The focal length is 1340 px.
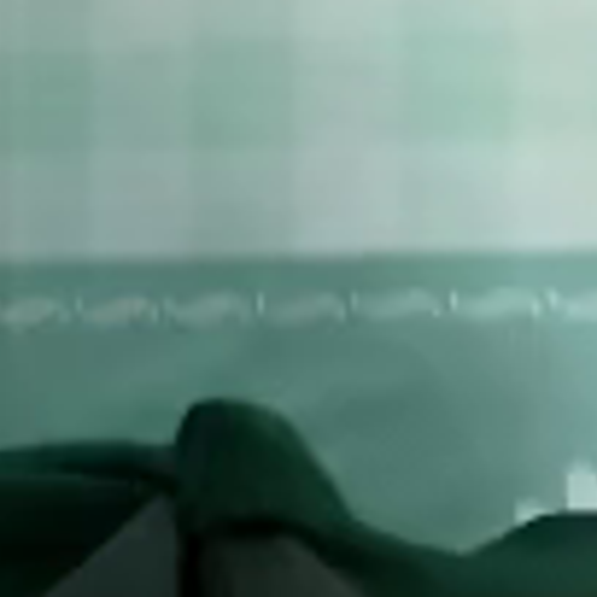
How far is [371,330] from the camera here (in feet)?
1.650

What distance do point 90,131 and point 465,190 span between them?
14.5 centimetres

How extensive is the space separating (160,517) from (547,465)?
333 millimetres

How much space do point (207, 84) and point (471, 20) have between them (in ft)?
0.332

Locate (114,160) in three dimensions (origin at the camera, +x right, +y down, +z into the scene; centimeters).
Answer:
(-7.1, -5.3, 51.5)

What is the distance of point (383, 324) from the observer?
1.648 ft

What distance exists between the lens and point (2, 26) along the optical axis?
518mm

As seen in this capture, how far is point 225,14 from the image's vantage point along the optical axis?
51.0 cm

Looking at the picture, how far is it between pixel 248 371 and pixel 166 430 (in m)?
0.039

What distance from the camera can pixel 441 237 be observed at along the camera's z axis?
1.647ft

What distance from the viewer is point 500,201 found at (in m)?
0.500

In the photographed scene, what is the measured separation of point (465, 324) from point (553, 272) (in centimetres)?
3.7

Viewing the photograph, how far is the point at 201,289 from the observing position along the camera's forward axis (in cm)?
51.1

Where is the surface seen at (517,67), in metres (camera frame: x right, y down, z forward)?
(0.080, -0.085, 0.500)

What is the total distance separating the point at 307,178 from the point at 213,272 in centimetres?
5.0

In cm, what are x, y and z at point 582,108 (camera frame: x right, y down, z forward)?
(10.3, -6.9, 49.7)

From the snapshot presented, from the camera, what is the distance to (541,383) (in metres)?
0.494

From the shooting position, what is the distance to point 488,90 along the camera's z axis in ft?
1.644
